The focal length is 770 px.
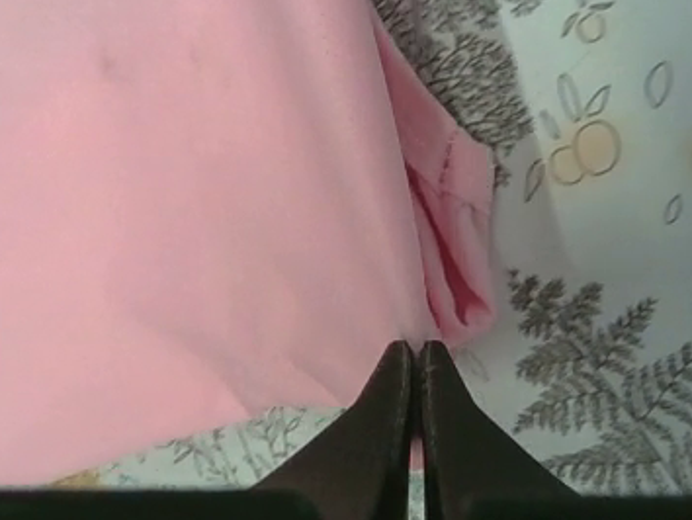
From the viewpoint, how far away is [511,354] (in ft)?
0.588

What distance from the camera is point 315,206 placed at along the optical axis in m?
0.181

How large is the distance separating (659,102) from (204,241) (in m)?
0.116

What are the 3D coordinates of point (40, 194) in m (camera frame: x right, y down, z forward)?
(-0.083, -0.018, 0.220)

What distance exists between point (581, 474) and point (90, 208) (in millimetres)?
145

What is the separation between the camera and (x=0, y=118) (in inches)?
8.60

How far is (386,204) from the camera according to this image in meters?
0.165

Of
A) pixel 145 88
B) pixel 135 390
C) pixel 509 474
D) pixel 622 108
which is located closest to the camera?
pixel 509 474

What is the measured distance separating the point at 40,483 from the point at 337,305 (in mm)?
120

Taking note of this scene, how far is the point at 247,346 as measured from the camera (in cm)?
20.6

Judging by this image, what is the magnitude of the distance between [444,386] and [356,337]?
0.070 metres

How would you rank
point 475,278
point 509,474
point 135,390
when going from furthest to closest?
point 135,390 > point 475,278 > point 509,474

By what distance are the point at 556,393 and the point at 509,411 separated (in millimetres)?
13

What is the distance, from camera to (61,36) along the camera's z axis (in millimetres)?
204

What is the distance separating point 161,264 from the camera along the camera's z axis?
0.691ft

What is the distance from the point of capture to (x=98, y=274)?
0.219 metres

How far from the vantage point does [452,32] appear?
16.8 centimetres

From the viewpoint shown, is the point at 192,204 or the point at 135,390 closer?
the point at 192,204

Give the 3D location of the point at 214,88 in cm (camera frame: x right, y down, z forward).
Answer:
(-3.1, -4.1, 19.0)

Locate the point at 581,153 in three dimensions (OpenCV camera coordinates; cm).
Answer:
(5.0, -2.3, 15.9)

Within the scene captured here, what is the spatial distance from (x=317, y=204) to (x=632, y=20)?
79 mm

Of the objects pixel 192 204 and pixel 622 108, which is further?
pixel 192 204

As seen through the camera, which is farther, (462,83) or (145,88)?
(145,88)
